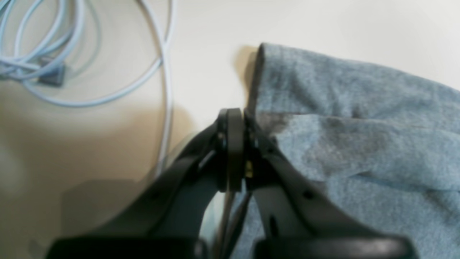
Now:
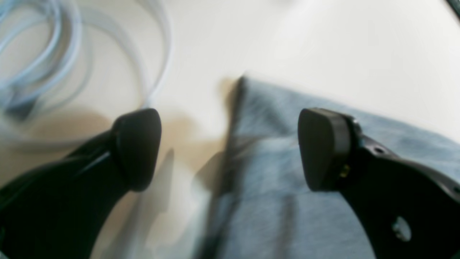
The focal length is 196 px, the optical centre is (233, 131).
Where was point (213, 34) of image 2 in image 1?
out of view
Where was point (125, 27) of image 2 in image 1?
out of view
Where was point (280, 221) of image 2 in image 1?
hidden
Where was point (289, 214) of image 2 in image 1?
hidden
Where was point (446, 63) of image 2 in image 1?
out of view
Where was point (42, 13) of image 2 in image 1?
out of view
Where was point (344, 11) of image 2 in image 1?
out of view
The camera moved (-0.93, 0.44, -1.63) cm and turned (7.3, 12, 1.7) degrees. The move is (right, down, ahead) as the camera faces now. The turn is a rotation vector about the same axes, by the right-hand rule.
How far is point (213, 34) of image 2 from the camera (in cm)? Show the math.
Same point in image 1: out of view, so can't triangulate
Estimated depth ≈ 18.2 cm
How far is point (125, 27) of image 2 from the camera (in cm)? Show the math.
Same point in image 1: out of view, so can't triangulate
Estimated depth ≈ 16.1 cm
